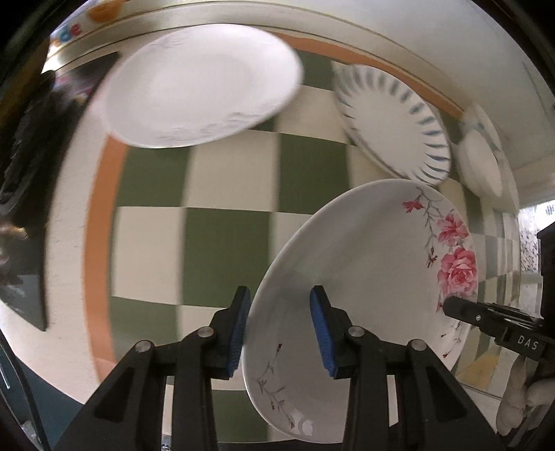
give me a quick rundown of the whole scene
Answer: A wrist or gripper camera looks down at a table with a green and cream cloth edged in orange. A large oval dish with pink flowers sits in front of the black fingers, with a plain white plate and a blue-striped one further back. More white dishware is at the right, and a dark object lies along the left edge.
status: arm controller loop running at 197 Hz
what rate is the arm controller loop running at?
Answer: The arm controller loop is running at 197 Hz.
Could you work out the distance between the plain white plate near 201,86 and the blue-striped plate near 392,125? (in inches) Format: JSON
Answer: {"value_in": 10.4}
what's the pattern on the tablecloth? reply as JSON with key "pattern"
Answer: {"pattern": "checkered"}
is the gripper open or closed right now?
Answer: The gripper is open, with its black fingers spread apart.
